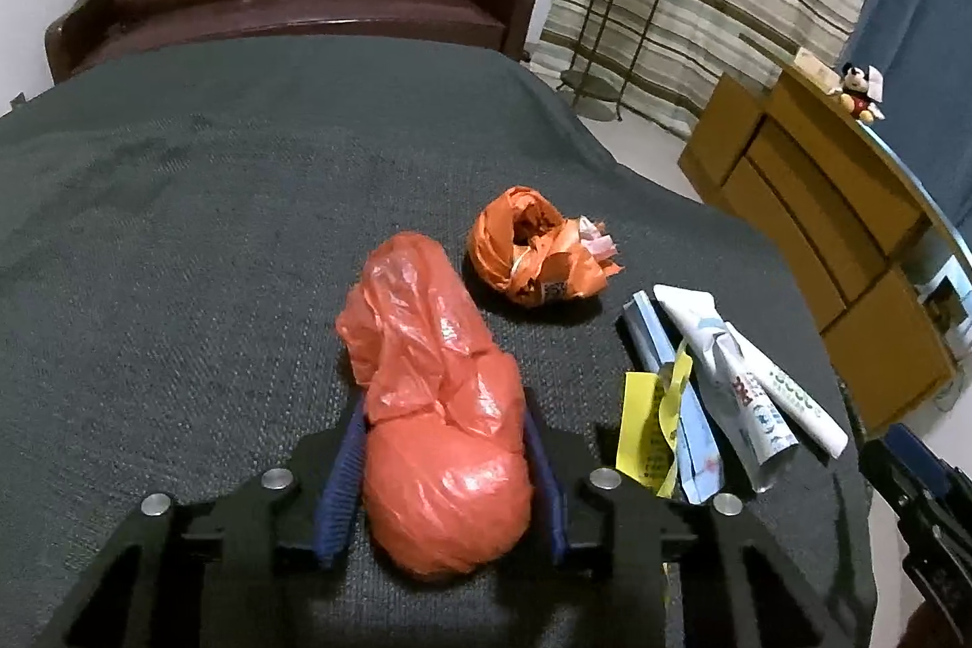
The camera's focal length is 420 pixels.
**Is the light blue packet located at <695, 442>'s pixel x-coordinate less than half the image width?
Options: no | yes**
no

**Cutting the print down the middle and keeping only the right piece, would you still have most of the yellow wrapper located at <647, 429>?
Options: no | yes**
yes

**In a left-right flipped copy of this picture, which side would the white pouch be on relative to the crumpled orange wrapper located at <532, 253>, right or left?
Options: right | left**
left

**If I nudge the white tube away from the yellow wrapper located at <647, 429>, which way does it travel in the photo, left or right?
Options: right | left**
right

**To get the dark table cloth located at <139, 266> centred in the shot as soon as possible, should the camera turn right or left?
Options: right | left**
left

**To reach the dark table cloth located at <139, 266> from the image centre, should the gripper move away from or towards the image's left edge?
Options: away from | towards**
towards

